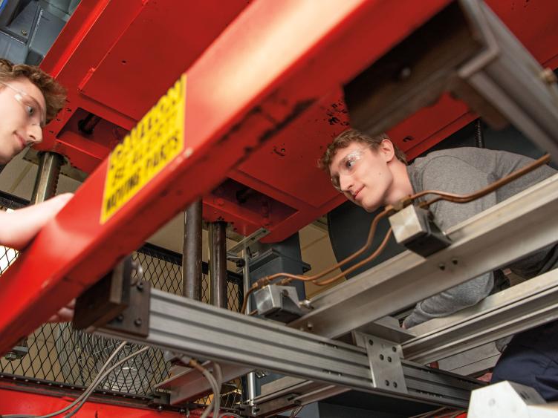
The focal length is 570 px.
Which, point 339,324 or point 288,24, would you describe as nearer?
point 288,24

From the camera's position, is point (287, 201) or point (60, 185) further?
point (60, 185)

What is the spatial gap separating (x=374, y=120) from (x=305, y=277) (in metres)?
0.66

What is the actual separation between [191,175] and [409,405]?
4.85 ft

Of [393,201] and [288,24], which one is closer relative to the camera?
[288,24]

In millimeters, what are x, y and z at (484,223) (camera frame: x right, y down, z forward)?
(396, 29, 1121)

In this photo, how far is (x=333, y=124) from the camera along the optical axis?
1777mm

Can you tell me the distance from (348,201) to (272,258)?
1.18 feet

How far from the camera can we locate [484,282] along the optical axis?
1319 millimetres

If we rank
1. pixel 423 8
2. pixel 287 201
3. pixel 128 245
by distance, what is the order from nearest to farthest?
1. pixel 423 8
2. pixel 128 245
3. pixel 287 201

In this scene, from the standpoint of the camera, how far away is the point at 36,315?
0.90 meters

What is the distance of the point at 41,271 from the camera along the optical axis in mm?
829

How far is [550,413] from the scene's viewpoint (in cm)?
103

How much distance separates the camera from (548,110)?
0.72 metres

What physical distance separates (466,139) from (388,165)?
0.35 meters

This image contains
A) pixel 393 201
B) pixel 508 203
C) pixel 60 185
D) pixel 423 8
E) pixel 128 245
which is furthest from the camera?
pixel 60 185

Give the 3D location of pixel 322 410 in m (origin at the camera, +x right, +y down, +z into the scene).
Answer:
(0.13, 0.61, 1.74)

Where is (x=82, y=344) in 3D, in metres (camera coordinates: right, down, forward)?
(-0.67, 0.46, 1.93)

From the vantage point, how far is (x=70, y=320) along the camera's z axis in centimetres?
107

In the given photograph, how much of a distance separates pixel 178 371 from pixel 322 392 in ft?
1.30

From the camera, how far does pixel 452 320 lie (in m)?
1.41

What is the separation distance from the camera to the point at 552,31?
5.14 ft

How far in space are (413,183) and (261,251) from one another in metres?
0.81
